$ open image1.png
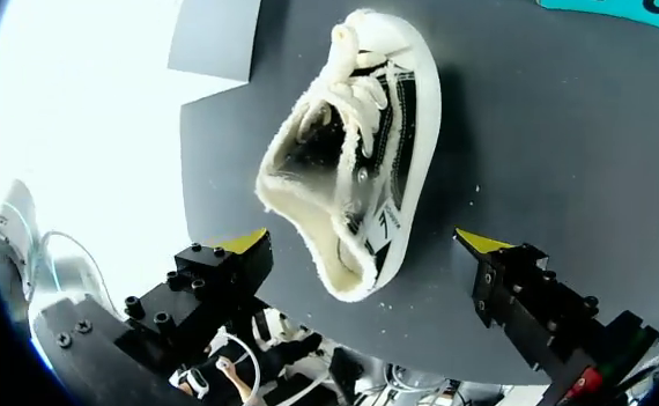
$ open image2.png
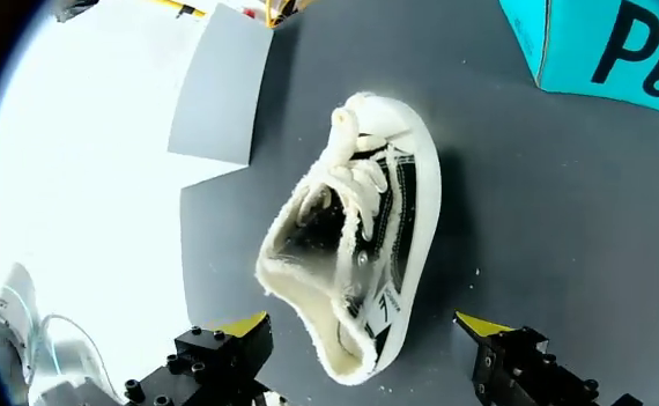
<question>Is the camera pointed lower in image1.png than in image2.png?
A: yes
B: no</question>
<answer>A: yes</answer>
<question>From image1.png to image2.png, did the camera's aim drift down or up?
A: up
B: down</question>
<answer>A: up</answer>
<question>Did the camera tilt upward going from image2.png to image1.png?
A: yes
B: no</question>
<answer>B: no</answer>
